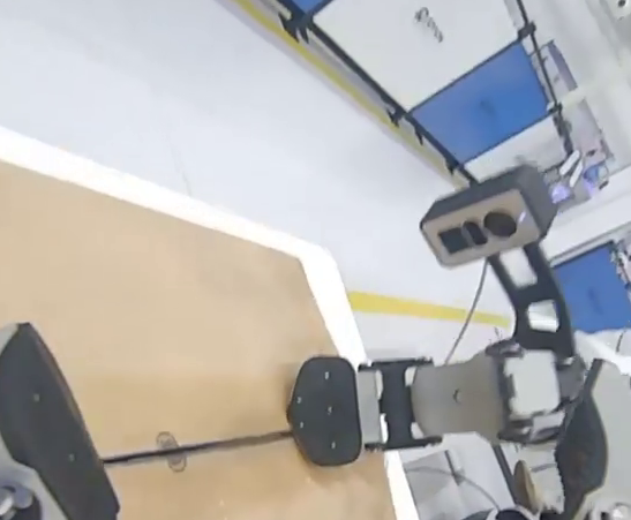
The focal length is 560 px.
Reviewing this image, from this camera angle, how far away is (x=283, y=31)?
3181 millimetres

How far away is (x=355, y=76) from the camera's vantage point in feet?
12.805

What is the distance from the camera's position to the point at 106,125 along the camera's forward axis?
5.318ft

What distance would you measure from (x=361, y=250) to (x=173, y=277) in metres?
2.608

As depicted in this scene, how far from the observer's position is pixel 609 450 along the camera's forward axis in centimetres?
8.5

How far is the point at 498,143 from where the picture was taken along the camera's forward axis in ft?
17.849

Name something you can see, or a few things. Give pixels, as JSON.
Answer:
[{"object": "table", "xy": [29, 159]}]

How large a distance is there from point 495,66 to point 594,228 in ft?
11.040

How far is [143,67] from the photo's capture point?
1903 mm

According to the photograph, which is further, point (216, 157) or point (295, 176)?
point (295, 176)

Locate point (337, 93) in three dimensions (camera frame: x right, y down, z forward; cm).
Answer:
(13.7, -100.8, 354.2)

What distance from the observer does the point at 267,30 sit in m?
2.976

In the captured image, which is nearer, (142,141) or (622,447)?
(622,447)

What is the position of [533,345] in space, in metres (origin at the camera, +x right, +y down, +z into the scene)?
(0.131, 0.051, 0.325)

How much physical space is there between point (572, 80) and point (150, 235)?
7.307 meters

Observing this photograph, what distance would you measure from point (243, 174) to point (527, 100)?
3529mm

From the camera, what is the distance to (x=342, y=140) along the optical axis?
129.46 inches

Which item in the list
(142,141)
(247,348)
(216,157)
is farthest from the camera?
(216,157)
